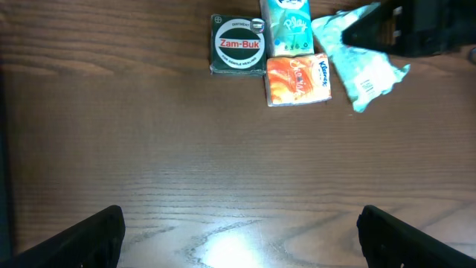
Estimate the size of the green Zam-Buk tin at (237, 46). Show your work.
True size ~ 6.5 cm
Opposite edges: (237, 74), (239, 16)
Size in pixels = sqrt((239 - 237)**2 + (74 - 16)**2) = 58 px
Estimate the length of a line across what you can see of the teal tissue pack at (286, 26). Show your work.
True size ~ 4.9 cm
Opposite edges: (266, 29), (310, 24)
Size in pixels = sqrt((310 - 266)**2 + (29 - 24)**2) = 44 px
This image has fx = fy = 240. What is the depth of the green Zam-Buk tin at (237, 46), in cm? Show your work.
Depth = focal length * true size / size in pixels = 240 * 6.5 / 58 = 26.9 cm
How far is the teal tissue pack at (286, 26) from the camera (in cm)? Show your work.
Depth = focal length * true size / size in pixels = 240 * 4.9 / 44 = 26.7 cm
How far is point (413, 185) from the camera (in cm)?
32.9
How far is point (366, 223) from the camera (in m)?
0.09
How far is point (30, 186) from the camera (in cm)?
26.9
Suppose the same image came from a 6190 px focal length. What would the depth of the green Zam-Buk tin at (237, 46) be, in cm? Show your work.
Depth = focal length * true size / size in pixels = 6190 * 6.5 / 58 = 693.7 cm
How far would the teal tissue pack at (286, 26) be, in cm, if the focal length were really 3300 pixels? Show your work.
Depth = focal length * true size / size in pixels = 3300 * 4.9 / 44 = 367.5 cm
